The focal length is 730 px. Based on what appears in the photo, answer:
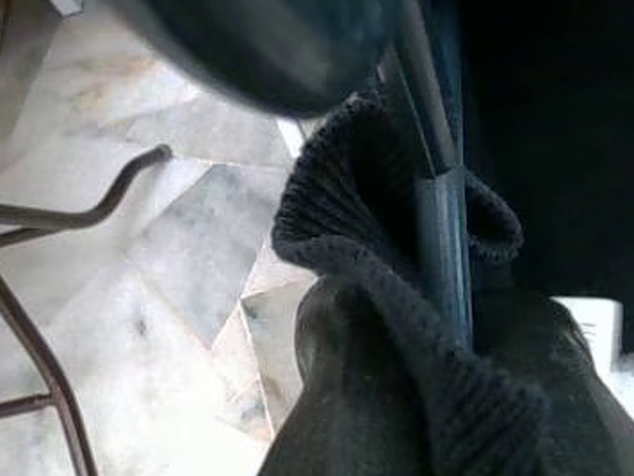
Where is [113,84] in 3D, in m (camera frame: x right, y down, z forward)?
(-0.332, -0.251, 1.237)

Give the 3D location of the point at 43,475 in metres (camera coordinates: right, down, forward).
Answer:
(-0.327, 0.286, 0.896)

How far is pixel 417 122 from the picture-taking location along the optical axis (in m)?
0.071

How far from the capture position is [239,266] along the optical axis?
0.974m

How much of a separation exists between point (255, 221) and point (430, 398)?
951 mm

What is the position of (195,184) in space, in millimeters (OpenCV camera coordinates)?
(-174, -76, 1071)

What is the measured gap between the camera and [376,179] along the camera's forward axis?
0.263ft

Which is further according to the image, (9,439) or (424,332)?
(9,439)

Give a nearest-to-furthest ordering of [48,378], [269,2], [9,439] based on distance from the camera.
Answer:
[269,2] < [48,378] < [9,439]

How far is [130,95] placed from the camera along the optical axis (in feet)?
3.974

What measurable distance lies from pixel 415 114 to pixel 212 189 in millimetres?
999

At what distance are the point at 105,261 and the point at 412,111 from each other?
3.345 ft

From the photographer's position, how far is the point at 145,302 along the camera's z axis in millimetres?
987

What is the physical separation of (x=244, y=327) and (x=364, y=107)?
0.863m

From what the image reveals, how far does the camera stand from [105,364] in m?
0.953

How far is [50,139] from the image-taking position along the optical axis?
120.8 centimetres

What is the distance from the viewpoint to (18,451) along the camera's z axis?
0.923 metres

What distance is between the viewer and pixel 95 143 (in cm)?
117.5

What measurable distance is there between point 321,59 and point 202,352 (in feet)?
2.915

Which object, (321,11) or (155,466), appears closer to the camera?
(321,11)

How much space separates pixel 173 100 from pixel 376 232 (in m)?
1.144

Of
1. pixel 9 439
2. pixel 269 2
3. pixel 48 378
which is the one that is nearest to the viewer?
pixel 269 2

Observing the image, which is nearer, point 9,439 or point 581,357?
point 581,357
